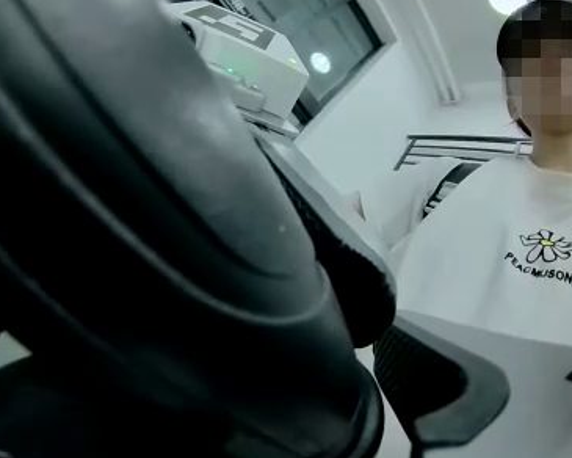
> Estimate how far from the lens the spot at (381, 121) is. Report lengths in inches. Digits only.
122.7
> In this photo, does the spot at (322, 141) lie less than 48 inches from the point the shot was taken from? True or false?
False
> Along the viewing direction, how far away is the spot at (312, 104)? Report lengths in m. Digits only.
2.865
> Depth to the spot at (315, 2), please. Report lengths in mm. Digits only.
2477
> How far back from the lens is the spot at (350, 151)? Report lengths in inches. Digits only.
119.4
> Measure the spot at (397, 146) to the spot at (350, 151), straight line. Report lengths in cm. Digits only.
100.0
